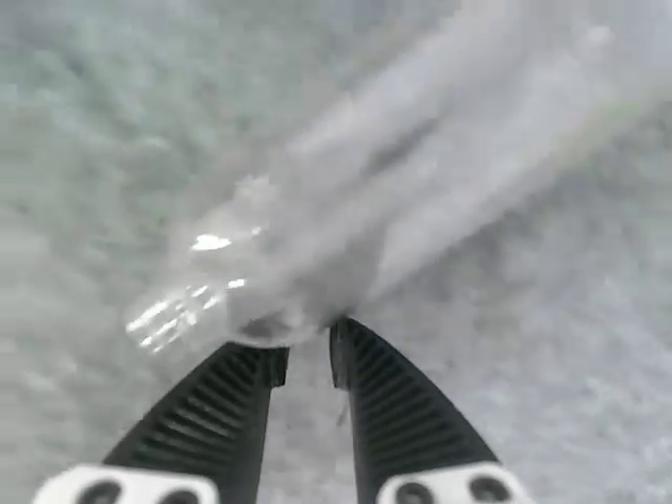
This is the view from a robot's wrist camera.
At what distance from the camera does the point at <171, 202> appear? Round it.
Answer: Looks like 0.12 metres.
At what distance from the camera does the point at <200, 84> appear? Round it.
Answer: Looks like 0.11 metres.
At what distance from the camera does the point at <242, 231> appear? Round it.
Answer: Looks like 0.12 metres.
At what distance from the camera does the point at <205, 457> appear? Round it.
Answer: Looks like 0.08 metres.
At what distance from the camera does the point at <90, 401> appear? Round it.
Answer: Looks like 0.13 metres.
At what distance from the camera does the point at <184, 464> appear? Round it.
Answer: Looks like 0.08 metres.
